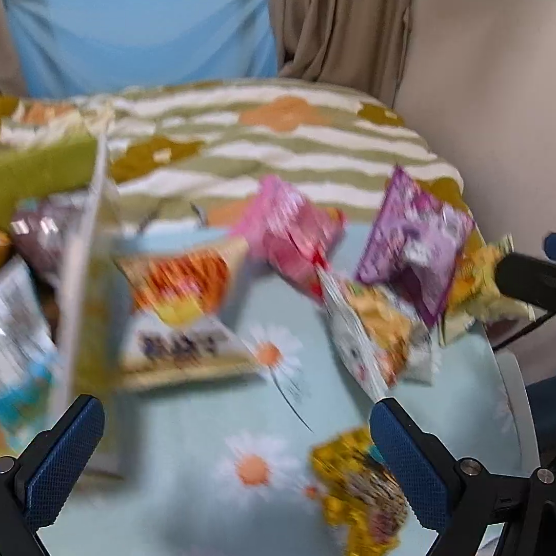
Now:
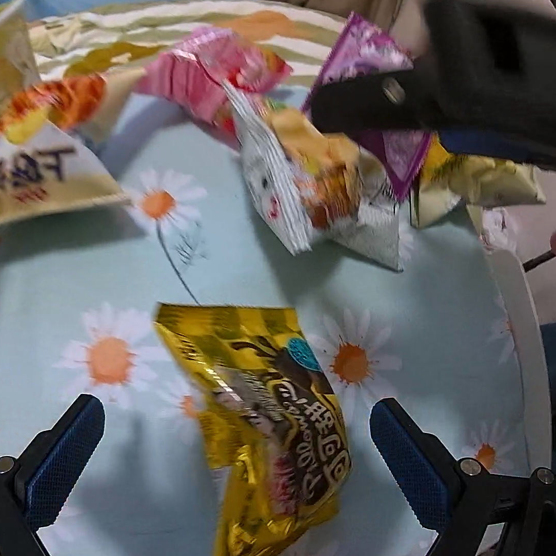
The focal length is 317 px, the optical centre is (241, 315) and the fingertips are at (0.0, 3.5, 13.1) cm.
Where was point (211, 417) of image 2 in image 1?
[330, 498]
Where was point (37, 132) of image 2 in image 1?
[193, 321]
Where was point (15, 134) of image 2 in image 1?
[168, 316]
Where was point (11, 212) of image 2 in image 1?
[165, 372]
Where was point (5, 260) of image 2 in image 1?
[148, 400]
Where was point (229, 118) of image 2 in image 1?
[317, 287]
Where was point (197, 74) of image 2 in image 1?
[290, 249]
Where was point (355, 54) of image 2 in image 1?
[400, 213]
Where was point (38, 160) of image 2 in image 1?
[197, 344]
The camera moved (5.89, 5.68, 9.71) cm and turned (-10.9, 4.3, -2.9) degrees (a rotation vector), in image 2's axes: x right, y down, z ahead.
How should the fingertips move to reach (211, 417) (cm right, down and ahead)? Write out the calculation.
Same point in image 1: (330, 498)
Lens distortion: too large to triangulate
Depth ~ 13.4 cm
Right of the camera ~ -1.3 cm
Down from the camera ~ 4.5 cm
From the fingertips = (right, down, depth) - fingertips = (-1.3, 4.5, 13.4) - (0.0, 3.5, 13.1) = (-1.3, 1.0, 0.3) cm
Would the fingertips close on that exact spot? maybe
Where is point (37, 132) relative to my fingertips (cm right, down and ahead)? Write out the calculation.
Same point in image 1: (193, 321)
Lens distortion: too large to triangulate
Depth ~ 12.5 cm
Right of the camera ~ -11.2 cm
Down from the camera ~ -10.0 cm
From the fingertips = (right, down, depth) - fingertips = (-11.2, -10.0, 12.5) - (0.0, 3.5, 13.1) = (-11.2, -13.5, -0.6) cm
Would the fingertips close on that exact spot? no
